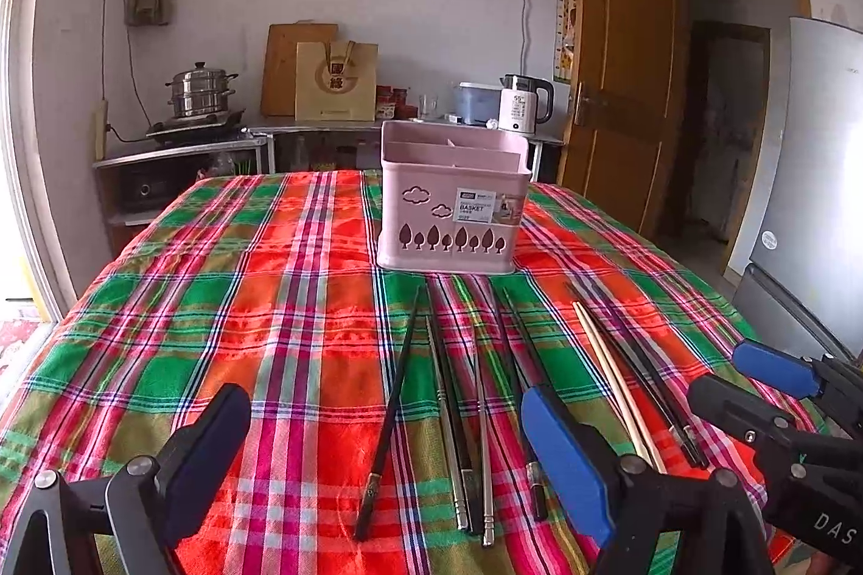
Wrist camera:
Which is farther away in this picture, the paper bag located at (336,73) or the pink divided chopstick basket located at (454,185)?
paper bag
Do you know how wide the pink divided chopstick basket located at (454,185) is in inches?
5.5
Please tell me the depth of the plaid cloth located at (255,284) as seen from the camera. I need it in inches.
13.3
